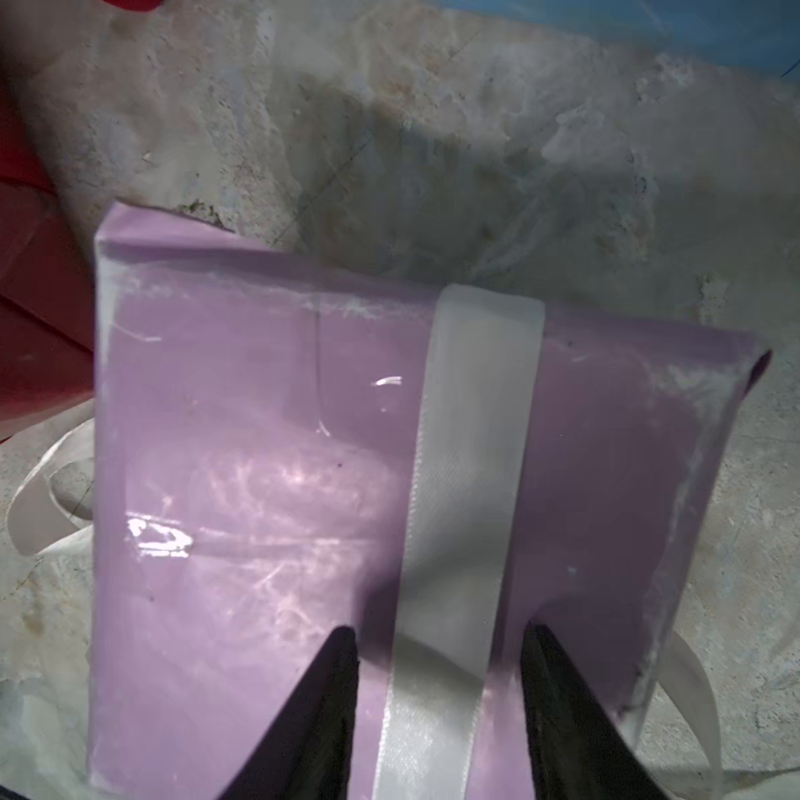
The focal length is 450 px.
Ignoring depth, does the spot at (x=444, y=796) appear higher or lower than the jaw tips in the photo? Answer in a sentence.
In the photo, the spot at (x=444, y=796) appears lower than the jaw tips.
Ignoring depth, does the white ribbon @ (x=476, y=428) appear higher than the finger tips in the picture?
Yes.
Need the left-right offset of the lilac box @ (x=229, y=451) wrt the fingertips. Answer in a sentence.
In the left-right direction, the lilac box @ (x=229, y=451) is displaced from the claw by 4.4 cm left.
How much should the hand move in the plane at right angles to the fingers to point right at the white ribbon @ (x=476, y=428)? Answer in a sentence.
To center the white ribbon @ (x=476, y=428) on the tool axis, the gripper moves 0.9 cm right and 4.3 cm up.
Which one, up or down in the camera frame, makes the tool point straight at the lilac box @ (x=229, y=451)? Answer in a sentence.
For the jaws to point directly at the lilac box @ (x=229, y=451), the camera frame direction is up.
